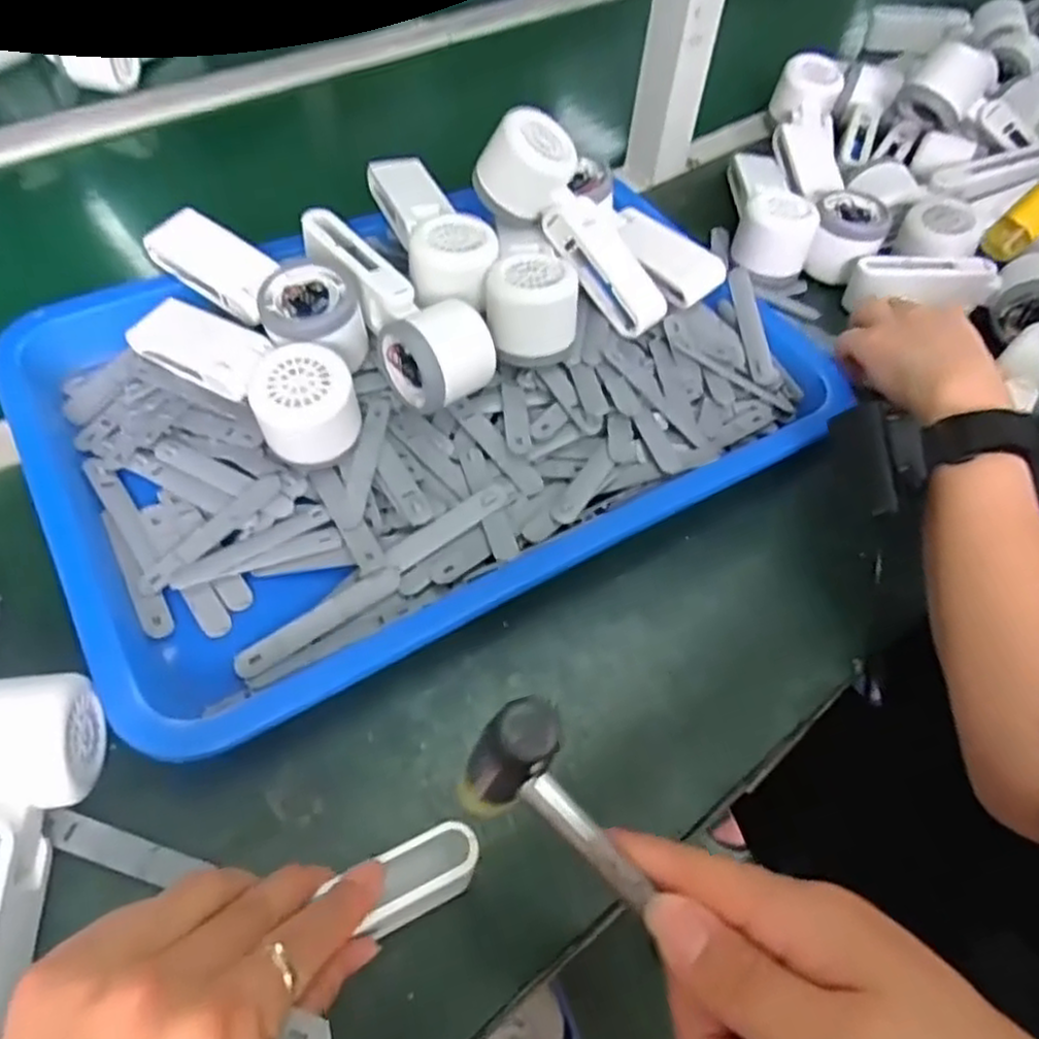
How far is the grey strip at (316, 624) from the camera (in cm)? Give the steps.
Opposite edges: (235, 671), (399, 572)
Physical size: about 10.1 cm
Size in the image = sqrt((399 - 235)^2 + (671 - 572)^2) = 192 px
Focal length: about 750 px
Depth = focal length * physical size / size in the image = 750 * 10.1 / 192 = 39.5 cm
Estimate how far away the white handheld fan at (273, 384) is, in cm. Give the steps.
Opposite edges: (162, 303), (355, 443)
Physical size: about 14.5 cm
Size in the image = sqrt((355 - 162)^2 + (443 - 303)^2) = 238 px
Depth = focal length * physical size / size in the image = 750 * 14.5 / 238 = 45.7 cm
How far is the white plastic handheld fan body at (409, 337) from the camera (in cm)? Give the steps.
Opposite edges: (314, 208), (444, 408)
Physical size: about 15.4 cm
Size in the image = sqrt((444 - 314)^2 + (408 - 208)^2) = 239 px
Depth = focal length * physical size / size in the image = 750 * 15.4 / 239 = 48.3 cm
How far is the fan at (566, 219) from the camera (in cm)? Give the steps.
Opposite edges: (499, 122), (638, 336)
Physical size: about 17.7 cm
Size in the image = sqrt((638 - 499)^2 + (336 - 122)^2) = 255 px
Depth = focal length * physical size / size in the image = 750 * 17.7 / 255 = 52.1 cm
